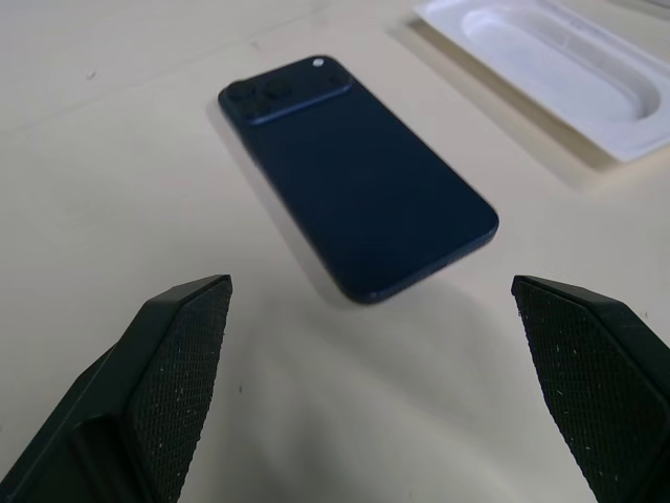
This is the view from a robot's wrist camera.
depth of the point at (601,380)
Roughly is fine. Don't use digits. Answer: Seven centimetres
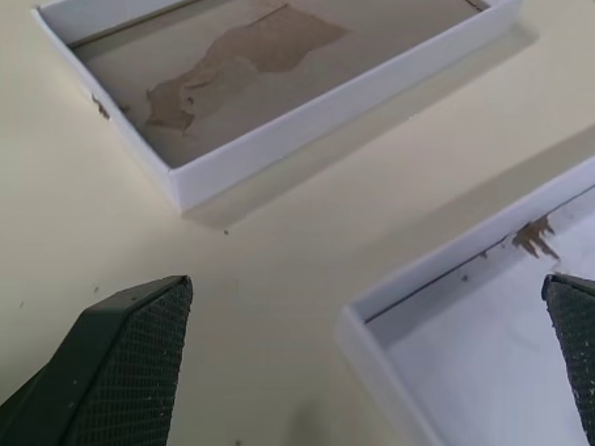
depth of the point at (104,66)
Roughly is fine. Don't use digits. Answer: Twenty-one centimetres
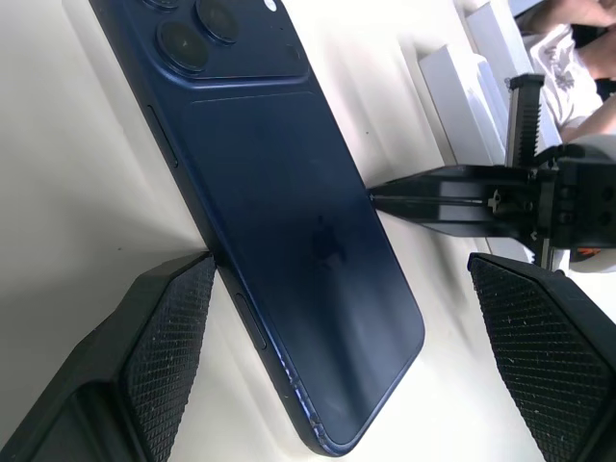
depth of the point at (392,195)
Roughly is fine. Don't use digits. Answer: Sixteen centimetres
